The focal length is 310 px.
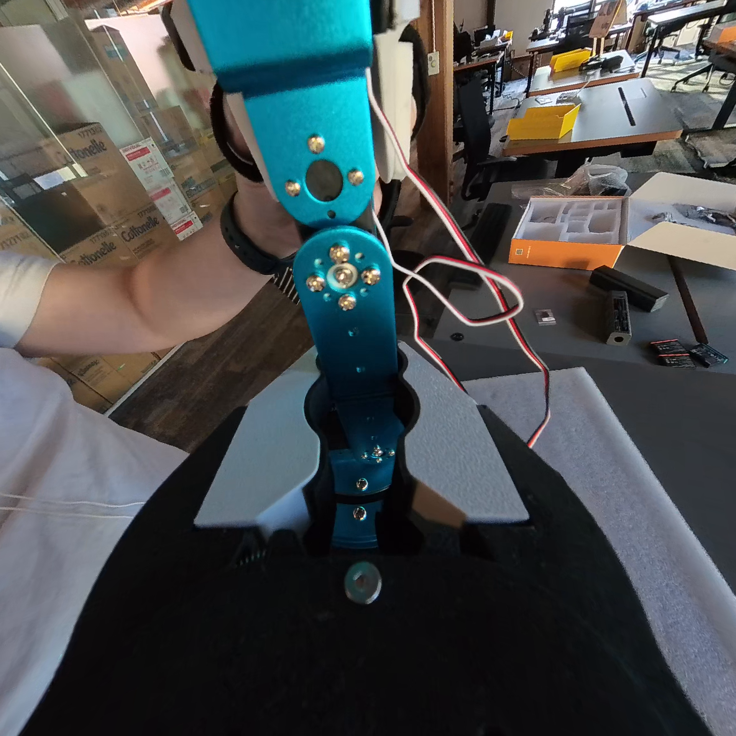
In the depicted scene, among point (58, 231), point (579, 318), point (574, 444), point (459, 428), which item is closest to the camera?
point (459, 428)

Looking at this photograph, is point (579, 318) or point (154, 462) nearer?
point (154, 462)

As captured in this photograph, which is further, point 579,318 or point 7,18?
point 7,18

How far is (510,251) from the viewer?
3.296 feet

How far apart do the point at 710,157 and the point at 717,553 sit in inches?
167.22

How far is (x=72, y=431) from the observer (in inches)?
10.92

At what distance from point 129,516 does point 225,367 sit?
199.3 cm

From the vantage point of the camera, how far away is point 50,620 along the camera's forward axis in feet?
0.690

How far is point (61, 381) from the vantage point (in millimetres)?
295

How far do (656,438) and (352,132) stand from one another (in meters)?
0.302

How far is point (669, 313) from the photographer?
770mm

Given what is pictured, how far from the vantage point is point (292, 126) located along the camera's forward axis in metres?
0.066

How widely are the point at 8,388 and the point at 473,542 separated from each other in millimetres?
362

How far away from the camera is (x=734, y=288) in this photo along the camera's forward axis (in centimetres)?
78.5

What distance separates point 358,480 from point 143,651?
0.342ft

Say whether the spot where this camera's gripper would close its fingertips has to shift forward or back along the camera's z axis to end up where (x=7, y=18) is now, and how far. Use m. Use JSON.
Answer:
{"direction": "forward", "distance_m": 2.748}

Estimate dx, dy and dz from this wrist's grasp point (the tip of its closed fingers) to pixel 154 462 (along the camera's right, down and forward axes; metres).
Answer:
(-0.225, 0.114, 0.174)

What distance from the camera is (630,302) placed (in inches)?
31.95

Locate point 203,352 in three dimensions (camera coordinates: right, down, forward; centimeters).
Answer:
(-122.3, -11.8, 229.4)

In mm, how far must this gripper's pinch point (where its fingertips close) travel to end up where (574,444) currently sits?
202

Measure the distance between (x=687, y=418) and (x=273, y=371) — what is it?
1934mm

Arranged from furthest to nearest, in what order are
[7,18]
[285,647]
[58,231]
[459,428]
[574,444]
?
1. [7,18]
2. [58,231]
3. [574,444]
4. [459,428]
5. [285,647]

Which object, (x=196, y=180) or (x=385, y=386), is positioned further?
(x=196, y=180)

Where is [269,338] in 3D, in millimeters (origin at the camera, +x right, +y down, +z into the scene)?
(-710, -212, 2229)

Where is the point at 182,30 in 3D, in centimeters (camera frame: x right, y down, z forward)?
(-5.1, -9.3, 8.5)

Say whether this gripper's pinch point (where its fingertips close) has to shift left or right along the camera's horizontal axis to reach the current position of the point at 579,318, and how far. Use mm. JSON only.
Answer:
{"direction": "right", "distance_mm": 560}

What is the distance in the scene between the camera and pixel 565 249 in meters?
0.925
